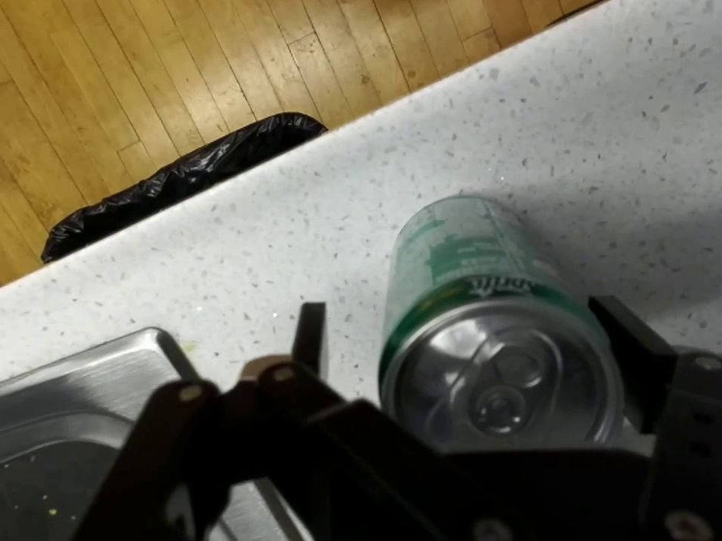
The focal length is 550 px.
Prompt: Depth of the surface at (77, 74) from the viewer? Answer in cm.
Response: approx. 106.4 cm

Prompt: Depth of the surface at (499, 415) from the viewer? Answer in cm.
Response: approx. 12.9 cm

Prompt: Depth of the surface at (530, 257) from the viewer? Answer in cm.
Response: approx. 14.6 cm

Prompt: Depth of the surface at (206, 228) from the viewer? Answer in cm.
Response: approx. 22.4 cm

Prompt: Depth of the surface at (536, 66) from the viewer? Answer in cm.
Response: approx. 19.5 cm

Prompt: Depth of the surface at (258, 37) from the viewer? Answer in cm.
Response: approx. 100.3 cm

